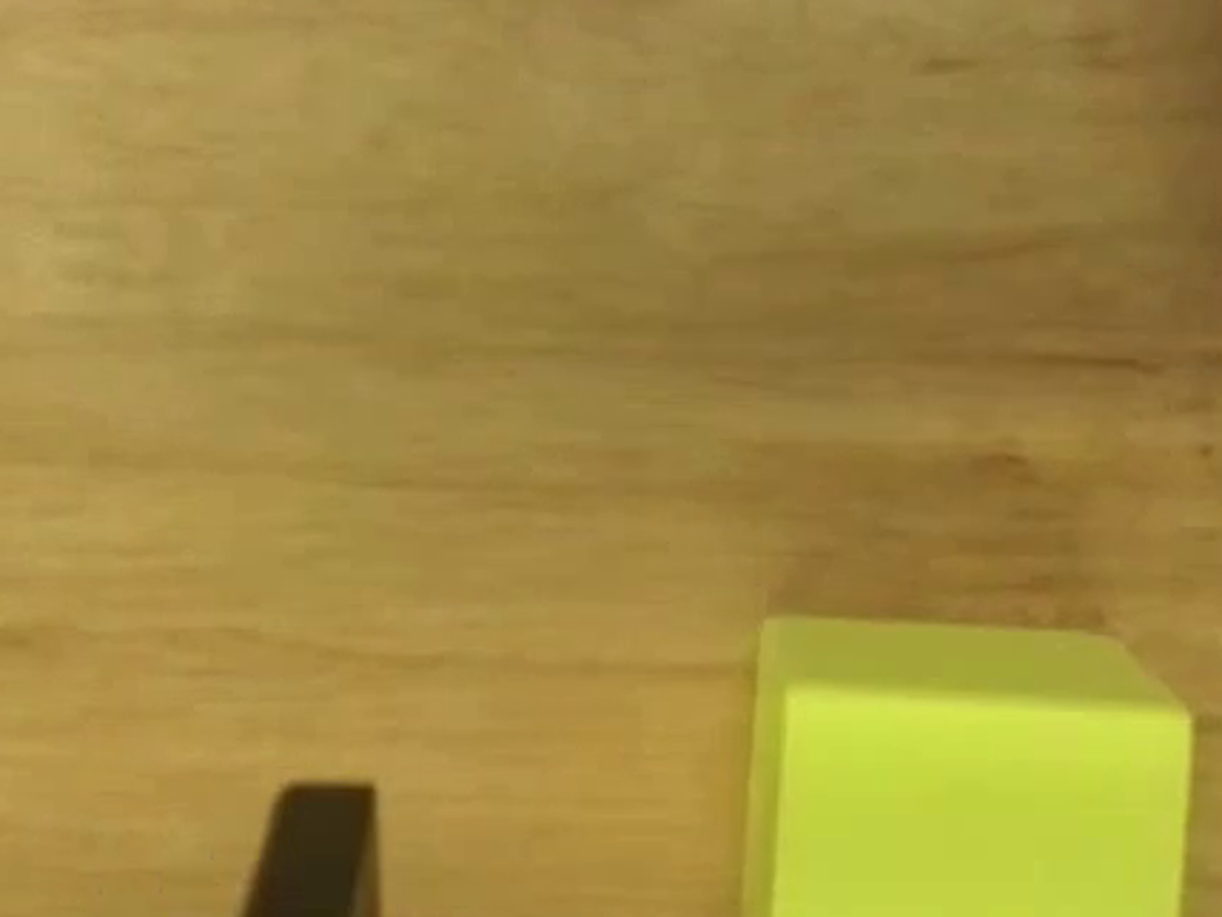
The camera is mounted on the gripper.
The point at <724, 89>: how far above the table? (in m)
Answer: Roughly 0.000 meters
